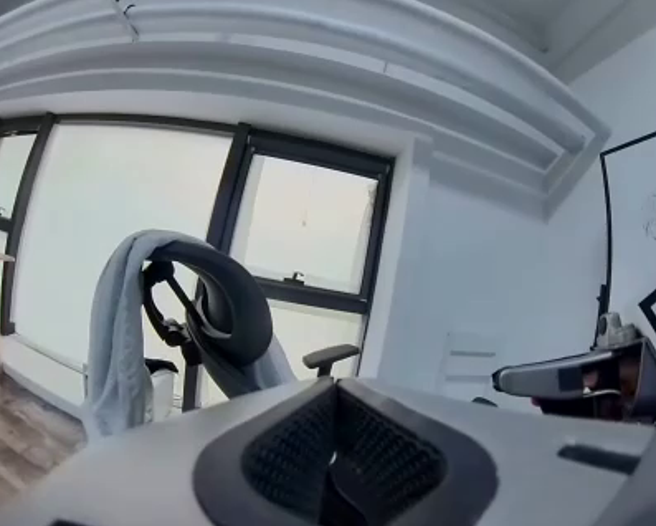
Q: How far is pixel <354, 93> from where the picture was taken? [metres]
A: 1.19 metres
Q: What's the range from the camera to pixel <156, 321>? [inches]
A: 13 inches
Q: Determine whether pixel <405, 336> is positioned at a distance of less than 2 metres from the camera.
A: yes
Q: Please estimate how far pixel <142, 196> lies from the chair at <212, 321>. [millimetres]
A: 1514 millimetres
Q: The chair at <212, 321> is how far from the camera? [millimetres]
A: 291 millimetres
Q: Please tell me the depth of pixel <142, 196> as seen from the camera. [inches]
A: 52 inches
